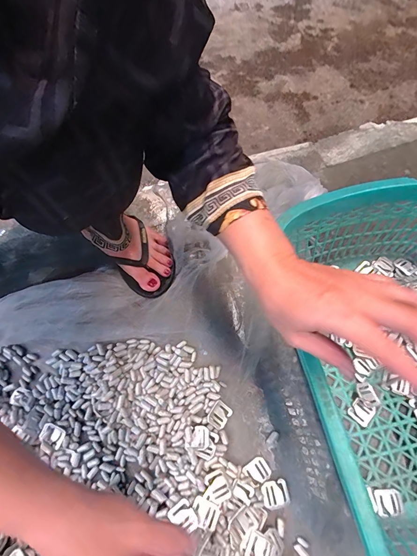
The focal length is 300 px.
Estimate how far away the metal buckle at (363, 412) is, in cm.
43.3
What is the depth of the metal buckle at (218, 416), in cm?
43.7
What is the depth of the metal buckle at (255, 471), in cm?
40.9
